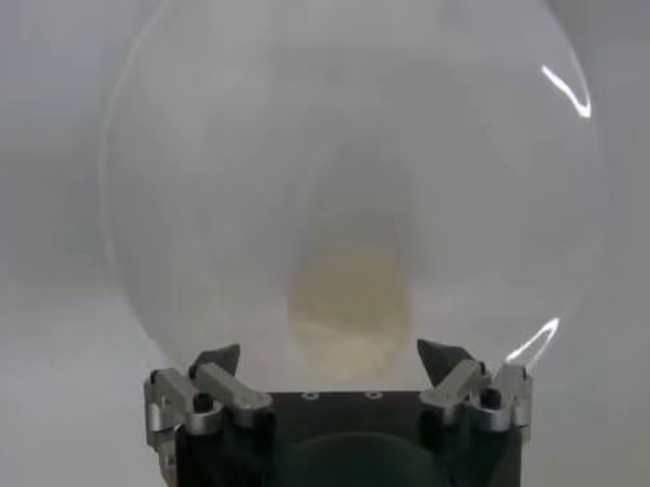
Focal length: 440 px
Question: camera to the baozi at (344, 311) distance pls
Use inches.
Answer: Around 11.1 inches.

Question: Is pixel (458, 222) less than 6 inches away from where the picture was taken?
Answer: No.

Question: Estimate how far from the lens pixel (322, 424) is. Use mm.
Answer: Around 148 millimeters.

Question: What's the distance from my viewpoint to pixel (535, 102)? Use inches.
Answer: Around 11.3 inches.

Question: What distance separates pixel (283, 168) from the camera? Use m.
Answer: Around 0.266 meters.

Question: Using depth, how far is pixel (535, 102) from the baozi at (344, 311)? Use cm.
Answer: Around 18.3 centimeters.

